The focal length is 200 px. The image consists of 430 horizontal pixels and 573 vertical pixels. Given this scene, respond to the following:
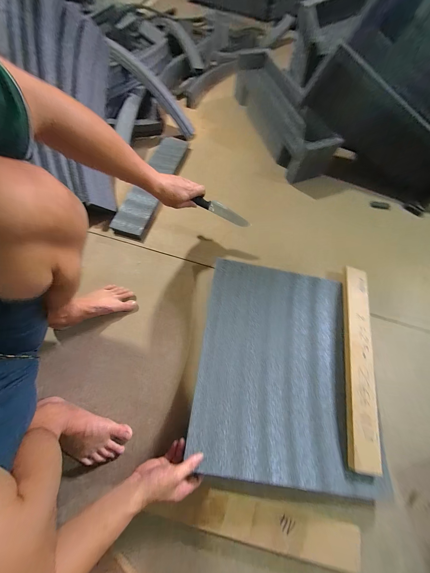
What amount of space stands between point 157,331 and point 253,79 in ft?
4.128

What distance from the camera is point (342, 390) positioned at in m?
0.512

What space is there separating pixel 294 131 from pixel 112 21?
3.470ft

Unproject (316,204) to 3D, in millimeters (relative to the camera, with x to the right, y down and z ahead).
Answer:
(398, -325, 769)

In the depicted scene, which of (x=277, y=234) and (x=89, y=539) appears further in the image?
(x=277, y=234)

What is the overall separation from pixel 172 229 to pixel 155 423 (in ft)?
1.945

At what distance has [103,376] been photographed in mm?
534

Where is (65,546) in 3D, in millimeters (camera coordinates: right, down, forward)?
(-218, 381, 286)

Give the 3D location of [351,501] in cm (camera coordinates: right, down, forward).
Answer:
(30.9, 48.5, 44.0)

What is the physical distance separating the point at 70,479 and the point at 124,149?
28.62 inches

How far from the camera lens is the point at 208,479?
0.466 metres

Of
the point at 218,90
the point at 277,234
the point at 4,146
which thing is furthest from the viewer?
the point at 218,90

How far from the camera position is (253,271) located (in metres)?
0.582

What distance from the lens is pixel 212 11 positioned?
1.215m

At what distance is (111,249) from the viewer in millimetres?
671

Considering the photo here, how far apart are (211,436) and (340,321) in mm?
469

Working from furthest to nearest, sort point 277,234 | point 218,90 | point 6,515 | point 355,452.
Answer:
point 218,90 → point 277,234 → point 355,452 → point 6,515

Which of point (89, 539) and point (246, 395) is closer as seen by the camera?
point (89, 539)

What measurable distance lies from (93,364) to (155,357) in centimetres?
16.9

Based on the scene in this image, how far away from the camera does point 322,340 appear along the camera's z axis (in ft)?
1.835

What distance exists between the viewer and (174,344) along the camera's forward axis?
0.561 m

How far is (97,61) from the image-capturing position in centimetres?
67.8

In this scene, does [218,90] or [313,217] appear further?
[218,90]
